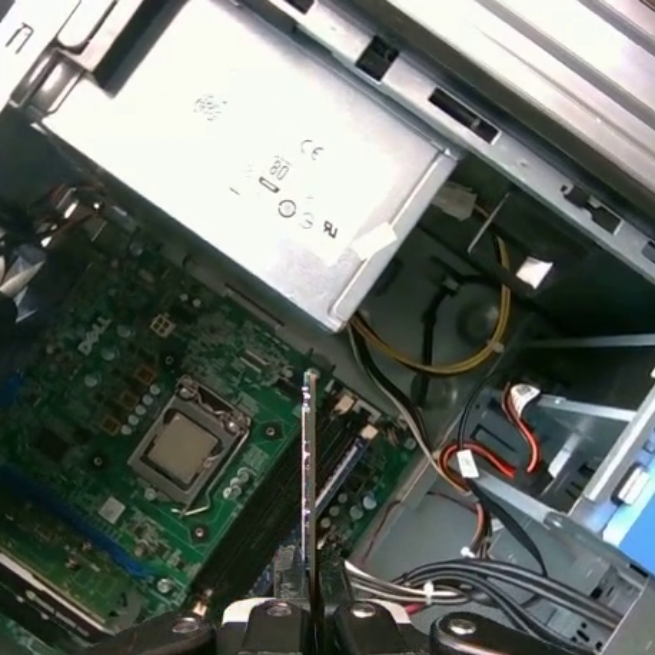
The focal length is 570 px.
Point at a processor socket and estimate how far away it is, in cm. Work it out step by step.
Pixel: (198, 432)
Endpoints: (159, 489), (220, 397)
Apparent size = √((220 - 159)² + (489 - 397)²) = 110 px
Real size ≈ 6.6 cm
Depth = focal length × real size / apparent size = 570 × 6.6 / 110 = 34.2 cm
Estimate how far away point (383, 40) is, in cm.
19.6
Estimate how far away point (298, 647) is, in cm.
9.3
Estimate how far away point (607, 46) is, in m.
0.363
